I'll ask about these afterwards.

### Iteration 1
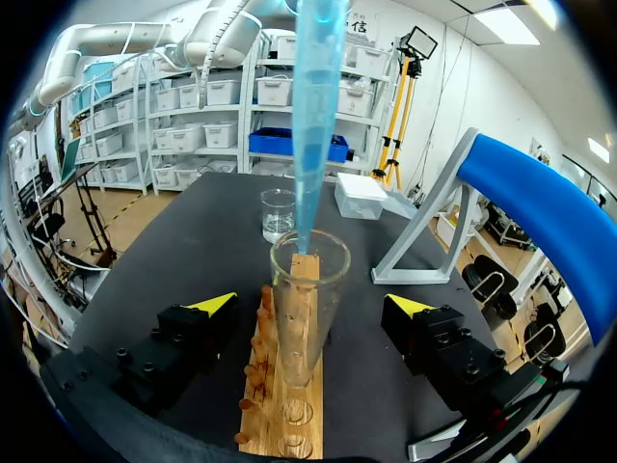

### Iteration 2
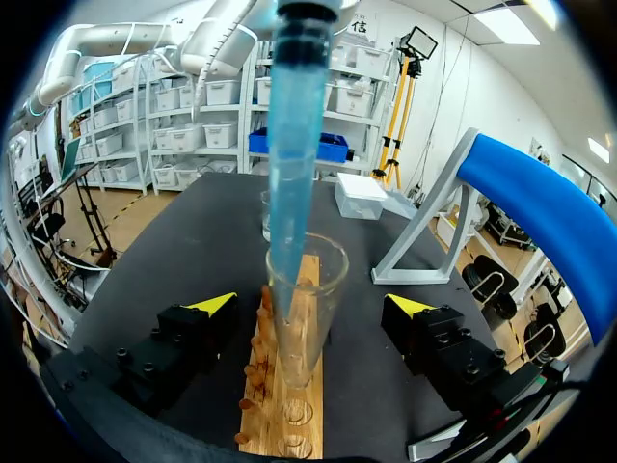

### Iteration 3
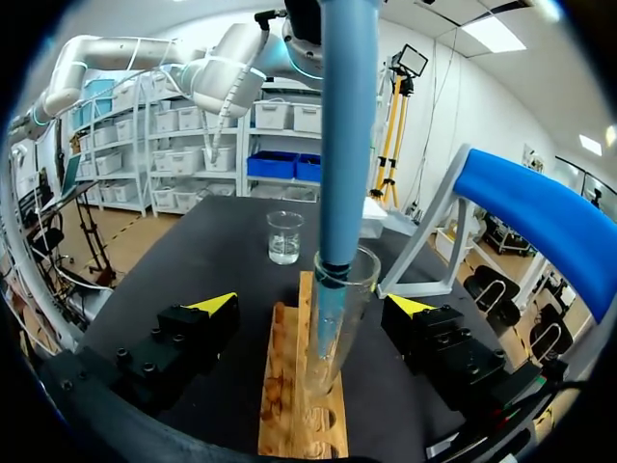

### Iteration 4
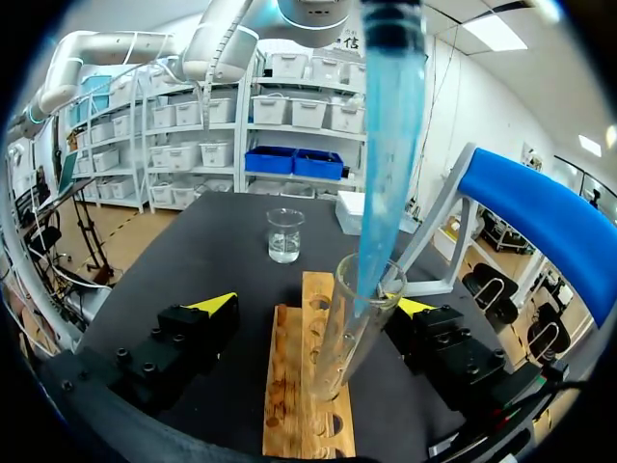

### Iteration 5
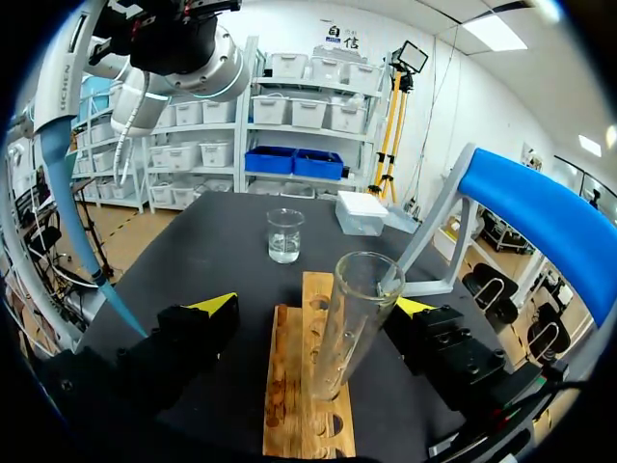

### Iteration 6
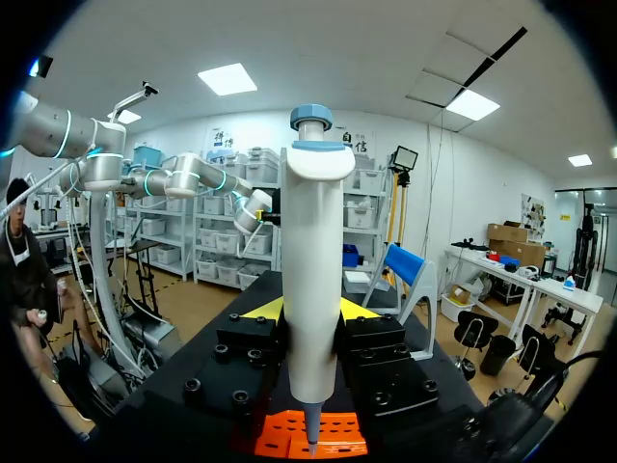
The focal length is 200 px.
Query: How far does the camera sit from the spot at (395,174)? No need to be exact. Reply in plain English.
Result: Somewhere near 1939 mm.
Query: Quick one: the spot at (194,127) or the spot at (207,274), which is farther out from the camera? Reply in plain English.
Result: It's the spot at (194,127).
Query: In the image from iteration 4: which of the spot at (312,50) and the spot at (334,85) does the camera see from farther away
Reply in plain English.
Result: I'd go with the spot at (312,50).
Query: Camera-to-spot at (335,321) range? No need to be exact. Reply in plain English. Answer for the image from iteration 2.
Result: It's 251 mm away.
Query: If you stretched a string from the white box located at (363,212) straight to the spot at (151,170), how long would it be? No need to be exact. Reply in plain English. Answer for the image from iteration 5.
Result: Close to 2263 mm.
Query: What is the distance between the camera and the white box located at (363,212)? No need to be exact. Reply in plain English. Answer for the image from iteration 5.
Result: The depth is 458 mm.
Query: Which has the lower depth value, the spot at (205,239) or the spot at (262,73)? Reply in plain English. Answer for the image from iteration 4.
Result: The nearer one is the spot at (205,239).
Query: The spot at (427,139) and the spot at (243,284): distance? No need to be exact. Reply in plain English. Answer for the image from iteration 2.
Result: My estimate is 2536 mm.
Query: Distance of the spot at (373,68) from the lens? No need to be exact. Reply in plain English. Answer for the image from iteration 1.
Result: The depth is 1245 mm.
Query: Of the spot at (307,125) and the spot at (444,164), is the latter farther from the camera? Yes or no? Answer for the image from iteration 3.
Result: Yes.
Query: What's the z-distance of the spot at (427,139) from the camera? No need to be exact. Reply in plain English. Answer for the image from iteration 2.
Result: Depth: 2006 mm.
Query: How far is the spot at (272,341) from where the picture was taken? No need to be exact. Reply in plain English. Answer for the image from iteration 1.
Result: 194 mm, roughly.
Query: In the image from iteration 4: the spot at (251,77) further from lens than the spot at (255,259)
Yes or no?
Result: Yes.
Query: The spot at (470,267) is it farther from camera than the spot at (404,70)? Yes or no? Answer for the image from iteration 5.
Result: Yes.
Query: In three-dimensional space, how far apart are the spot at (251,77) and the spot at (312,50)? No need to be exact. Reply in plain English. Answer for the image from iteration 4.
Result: The distance is about 870 mm.
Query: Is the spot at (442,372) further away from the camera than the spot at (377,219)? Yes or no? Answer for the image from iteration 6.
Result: No.
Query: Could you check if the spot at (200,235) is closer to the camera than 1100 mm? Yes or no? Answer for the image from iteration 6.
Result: No.
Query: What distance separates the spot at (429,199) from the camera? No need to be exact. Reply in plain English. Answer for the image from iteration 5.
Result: About 2450 mm.
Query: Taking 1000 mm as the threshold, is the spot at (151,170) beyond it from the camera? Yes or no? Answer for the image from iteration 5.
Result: Yes.
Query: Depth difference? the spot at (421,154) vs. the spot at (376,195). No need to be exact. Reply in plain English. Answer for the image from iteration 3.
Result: 458 mm behind.
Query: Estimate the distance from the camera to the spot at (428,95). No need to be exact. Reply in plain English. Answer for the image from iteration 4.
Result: Roughly 1785 mm.
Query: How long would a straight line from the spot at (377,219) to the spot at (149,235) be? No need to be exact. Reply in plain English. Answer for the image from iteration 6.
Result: Around 3438 mm.
